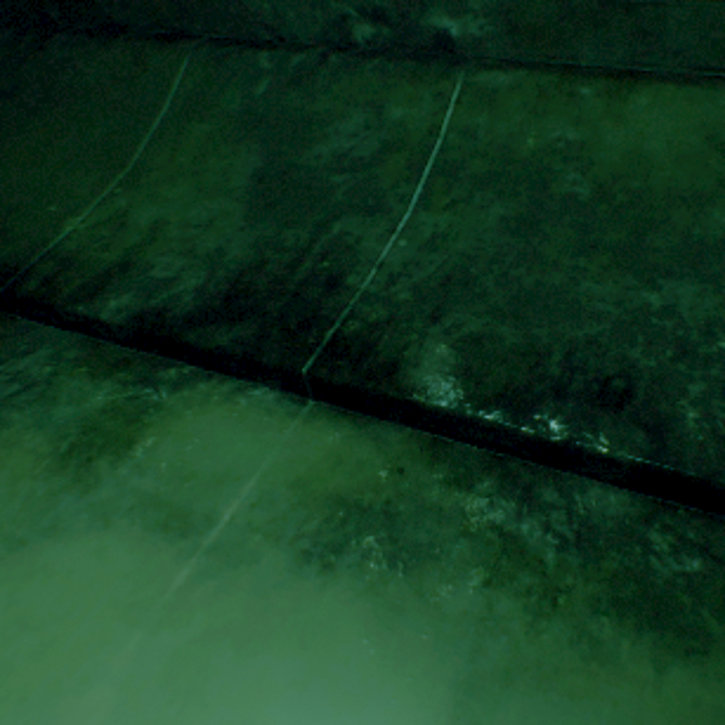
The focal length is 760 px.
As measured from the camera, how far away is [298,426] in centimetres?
221

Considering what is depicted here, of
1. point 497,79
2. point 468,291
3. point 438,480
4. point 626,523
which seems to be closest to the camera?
point 626,523

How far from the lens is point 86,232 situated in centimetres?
291

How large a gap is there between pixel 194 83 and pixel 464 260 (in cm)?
155

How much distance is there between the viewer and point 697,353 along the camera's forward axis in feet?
6.36

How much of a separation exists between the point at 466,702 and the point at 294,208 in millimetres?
1746

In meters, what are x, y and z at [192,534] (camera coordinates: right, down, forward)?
(-0.42, 0.43, 2.01)

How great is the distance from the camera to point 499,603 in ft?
5.62

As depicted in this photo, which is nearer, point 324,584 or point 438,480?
point 324,584

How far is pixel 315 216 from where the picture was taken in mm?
2657

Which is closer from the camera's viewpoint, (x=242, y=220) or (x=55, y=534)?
(x=55, y=534)

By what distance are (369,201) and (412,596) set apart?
140 centimetres

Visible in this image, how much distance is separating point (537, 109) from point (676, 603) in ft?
5.44

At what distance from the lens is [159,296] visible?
8.40ft

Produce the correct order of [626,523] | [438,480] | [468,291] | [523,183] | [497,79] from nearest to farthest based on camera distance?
[626,523] → [438,480] → [468,291] → [523,183] → [497,79]

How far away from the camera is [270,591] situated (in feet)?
6.07

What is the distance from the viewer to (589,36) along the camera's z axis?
2470mm

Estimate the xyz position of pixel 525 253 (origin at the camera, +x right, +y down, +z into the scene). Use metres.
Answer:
(0.52, -0.34, 2.30)

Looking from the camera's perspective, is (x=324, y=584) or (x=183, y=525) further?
(x=183, y=525)

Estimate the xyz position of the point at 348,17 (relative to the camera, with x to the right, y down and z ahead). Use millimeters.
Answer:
(-46, -1344, 2889)

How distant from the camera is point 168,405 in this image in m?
2.37

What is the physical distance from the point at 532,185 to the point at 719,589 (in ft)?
4.48

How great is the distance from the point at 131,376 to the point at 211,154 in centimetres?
100
